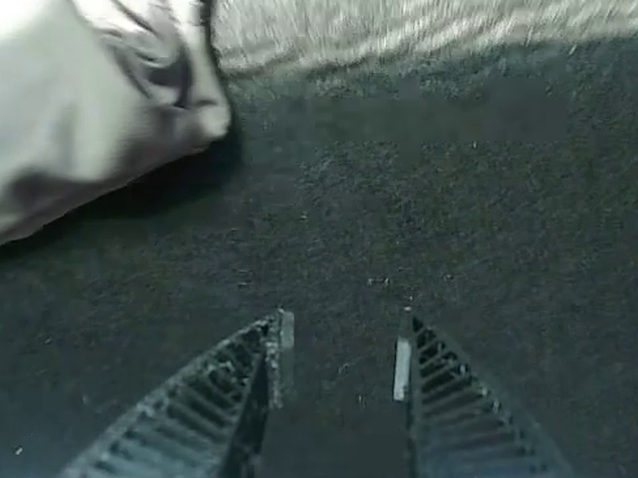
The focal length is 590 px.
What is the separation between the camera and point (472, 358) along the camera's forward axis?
0.230 metres

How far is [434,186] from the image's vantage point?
0.720ft

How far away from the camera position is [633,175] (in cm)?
22.3

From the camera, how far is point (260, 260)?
0.220 metres

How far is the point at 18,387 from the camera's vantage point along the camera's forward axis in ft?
0.727

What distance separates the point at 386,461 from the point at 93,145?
162mm

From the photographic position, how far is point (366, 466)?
235mm

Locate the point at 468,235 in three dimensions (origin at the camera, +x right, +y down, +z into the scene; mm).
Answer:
(56, -1, 223)

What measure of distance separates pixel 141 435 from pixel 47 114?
0.146m

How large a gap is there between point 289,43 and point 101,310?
11.9 cm

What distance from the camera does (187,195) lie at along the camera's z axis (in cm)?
21.4

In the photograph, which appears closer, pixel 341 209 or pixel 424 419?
pixel 424 419

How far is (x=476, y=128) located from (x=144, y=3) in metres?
0.125

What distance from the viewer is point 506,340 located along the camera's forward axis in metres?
0.230

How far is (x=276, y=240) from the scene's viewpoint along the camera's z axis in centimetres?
21.9

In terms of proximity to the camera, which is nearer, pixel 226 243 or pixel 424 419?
pixel 424 419

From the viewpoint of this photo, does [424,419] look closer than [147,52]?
Yes

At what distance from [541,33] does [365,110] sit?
0.223 feet

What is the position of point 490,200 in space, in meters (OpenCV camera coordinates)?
(0.064, -0.014, 0.221)

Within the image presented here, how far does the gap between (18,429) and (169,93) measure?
0.454 feet

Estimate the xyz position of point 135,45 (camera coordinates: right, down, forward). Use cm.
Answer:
(-6.4, -6.7, 20.5)
